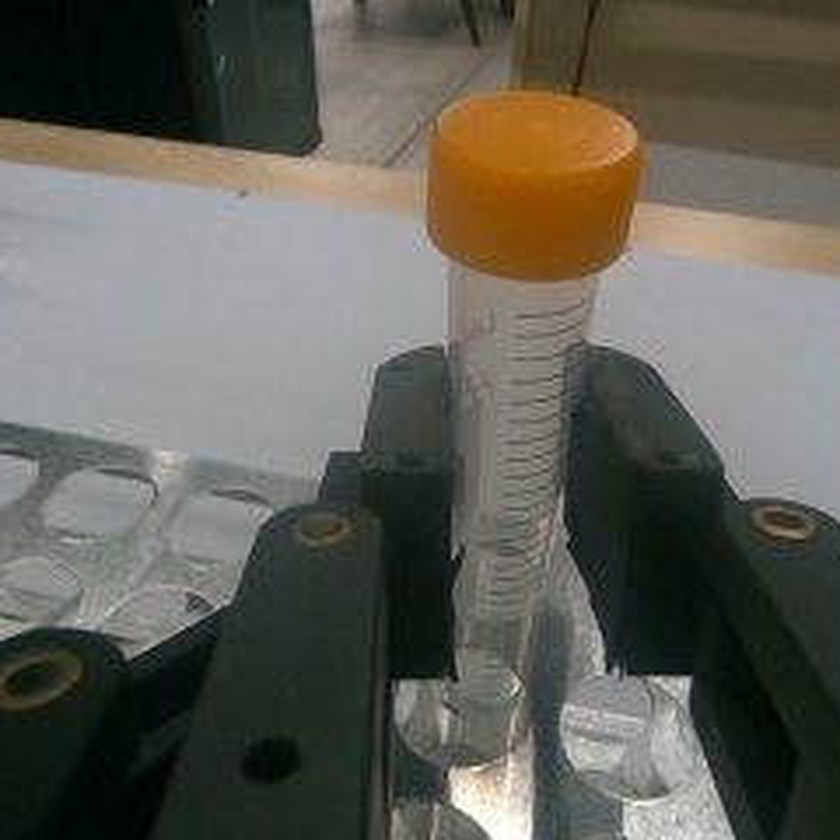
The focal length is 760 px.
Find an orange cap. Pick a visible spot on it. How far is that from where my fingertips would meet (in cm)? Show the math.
Where the fingertips would meet: at (514, 464), depth ≈ 11.2 cm
Orange cap: at (533, 152), depth ≈ 6.1 cm
Forward = object depth - fingertip depth = 6.1 - 11.2 = -5.1 cm
Right of the fingertips ≈ -0.2 cm
Down from the fingertips ≈ -2.8 cm
Total distance = √(forward² + right² + down²) = √((-5.1)² + (-0.2)² + (-2.8)²) = 5.8 cm
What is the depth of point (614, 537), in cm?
7.9
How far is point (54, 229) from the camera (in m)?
0.365
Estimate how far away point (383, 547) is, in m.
0.069
